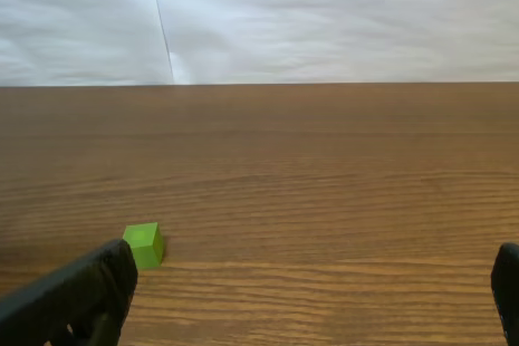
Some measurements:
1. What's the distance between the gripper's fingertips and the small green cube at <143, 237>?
0.250 metres
